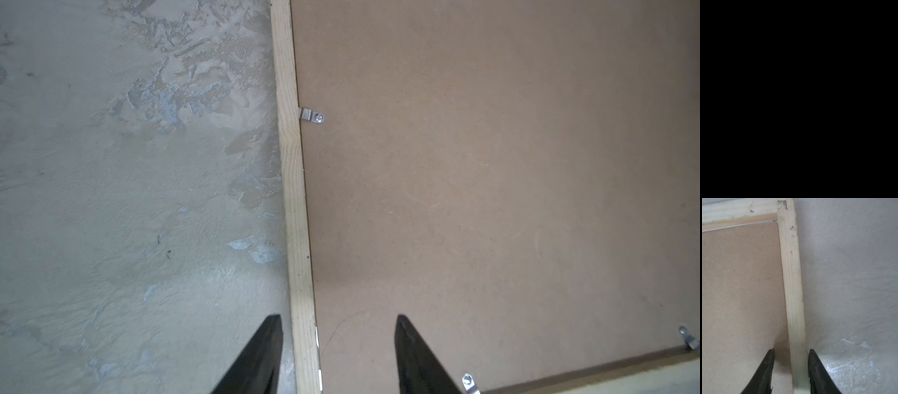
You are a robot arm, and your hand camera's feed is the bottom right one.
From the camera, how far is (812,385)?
84 millimetres

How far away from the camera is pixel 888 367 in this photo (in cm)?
11.3

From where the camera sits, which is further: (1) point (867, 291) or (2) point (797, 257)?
(1) point (867, 291)

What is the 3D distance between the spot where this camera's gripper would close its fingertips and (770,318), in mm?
37

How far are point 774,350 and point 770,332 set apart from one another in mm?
16

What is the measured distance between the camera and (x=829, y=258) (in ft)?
0.348

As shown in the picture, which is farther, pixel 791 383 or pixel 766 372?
pixel 791 383

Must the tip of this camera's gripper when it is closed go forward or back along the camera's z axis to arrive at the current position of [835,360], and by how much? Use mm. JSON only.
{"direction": "forward", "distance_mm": 18}

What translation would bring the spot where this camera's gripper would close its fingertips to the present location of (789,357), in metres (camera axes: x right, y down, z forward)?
(-0.002, 0.008, 0.015)

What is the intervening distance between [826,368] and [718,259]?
144 mm

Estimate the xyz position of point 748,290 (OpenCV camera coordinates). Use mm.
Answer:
(-49, -5, 101)

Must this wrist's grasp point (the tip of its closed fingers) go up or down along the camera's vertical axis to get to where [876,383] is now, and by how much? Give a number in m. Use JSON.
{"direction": "down", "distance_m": 0.030}

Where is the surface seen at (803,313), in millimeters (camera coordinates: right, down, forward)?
(2, 14, 92)

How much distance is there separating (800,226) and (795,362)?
4.49 inches

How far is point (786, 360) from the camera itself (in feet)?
0.360

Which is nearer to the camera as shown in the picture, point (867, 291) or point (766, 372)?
point (766, 372)

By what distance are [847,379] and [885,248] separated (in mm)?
122

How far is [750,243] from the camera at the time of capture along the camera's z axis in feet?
0.323

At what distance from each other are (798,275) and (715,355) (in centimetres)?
10.9

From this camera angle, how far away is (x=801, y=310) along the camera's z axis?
0.091 m

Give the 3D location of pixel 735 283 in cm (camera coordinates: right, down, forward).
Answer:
(-6.1, -1.1, 10.0)

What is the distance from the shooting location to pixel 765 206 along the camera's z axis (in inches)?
3.42

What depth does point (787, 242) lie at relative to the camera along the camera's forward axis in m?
0.087

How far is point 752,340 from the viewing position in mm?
106
